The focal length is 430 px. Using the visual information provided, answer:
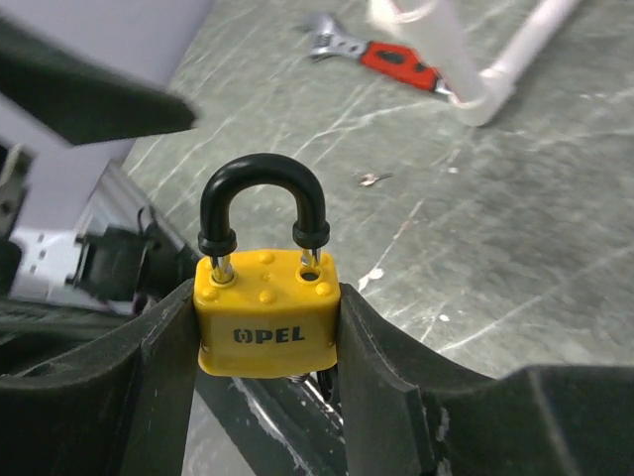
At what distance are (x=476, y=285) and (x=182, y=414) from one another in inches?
13.22

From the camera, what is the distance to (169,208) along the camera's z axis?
0.640 m

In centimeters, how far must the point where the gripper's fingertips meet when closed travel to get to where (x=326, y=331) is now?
2.8

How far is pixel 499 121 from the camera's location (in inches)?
16.42

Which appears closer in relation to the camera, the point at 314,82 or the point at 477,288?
the point at 477,288

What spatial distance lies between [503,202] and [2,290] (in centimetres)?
38.1

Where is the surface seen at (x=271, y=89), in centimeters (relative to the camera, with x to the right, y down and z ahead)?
(-6.2, -20.2, 58.2)

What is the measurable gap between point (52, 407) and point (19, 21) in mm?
702

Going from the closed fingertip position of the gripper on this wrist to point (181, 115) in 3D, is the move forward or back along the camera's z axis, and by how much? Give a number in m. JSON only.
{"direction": "forward", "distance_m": 0.018}

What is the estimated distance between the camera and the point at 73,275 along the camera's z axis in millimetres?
458

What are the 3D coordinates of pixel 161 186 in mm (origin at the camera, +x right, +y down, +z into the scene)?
(-245, -81, 662)

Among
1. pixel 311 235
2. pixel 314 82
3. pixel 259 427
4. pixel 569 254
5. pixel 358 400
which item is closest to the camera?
pixel 358 400

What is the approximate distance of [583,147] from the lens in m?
0.376

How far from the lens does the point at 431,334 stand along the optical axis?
15.95 inches

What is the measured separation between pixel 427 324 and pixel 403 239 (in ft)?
0.283

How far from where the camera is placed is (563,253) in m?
0.367

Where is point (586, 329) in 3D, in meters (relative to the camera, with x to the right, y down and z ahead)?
(0.209, 0.071, 0.347)

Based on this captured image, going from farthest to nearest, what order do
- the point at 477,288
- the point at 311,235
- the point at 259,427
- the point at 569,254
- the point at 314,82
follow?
the point at 314,82 → the point at 259,427 → the point at 477,288 → the point at 569,254 → the point at 311,235

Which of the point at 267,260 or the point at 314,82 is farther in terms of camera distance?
the point at 314,82

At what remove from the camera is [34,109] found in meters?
0.167

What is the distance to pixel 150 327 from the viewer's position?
9.6cm

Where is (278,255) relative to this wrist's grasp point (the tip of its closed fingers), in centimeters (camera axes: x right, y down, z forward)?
(0.4, -1.2, -0.9)

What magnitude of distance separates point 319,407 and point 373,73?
37.4 cm

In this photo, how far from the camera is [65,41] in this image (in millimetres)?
600

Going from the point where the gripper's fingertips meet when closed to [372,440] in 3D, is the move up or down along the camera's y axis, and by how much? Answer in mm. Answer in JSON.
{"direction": "down", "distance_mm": 19}

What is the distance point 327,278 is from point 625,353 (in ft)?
1.015

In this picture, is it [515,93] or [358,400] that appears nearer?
[358,400]
